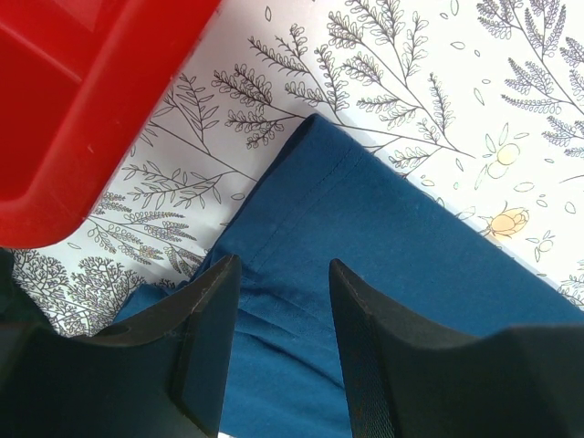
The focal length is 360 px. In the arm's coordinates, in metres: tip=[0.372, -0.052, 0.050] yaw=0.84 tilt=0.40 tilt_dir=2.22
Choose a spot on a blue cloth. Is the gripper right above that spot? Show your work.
Blue cloth: at (327, 203)
Spot straight below the gripper: (277, 230)
Gap right in the picture ~ 0.023 m
Gap up in the picture ~ 0.014 m
Picture right, in the arm's axes = (cos(yaw), sin(yaw)) = (cos(0.84), sin(0.84)) = (0.667, 0.745)
Picture up, in the arm's axes = (-sin(yaw), cos(yaw)) = (-0.745, 0.667)
Move = gap right * picture right + gap up * picture up = 0.023 * (0.667, 0.745) + 0.014 * (-0.745, 0.667) = (0.005, 0.026) m
New position = tip + move = (0.372, -0.052) + (0.005, 0.026) = (0.377, -0.026) m
Distance to move = sqrt(0.005**2 + 0.026**2) = 0.026 m
Lined up (within 0.02 m)? 0.026 >= 0.02, so no
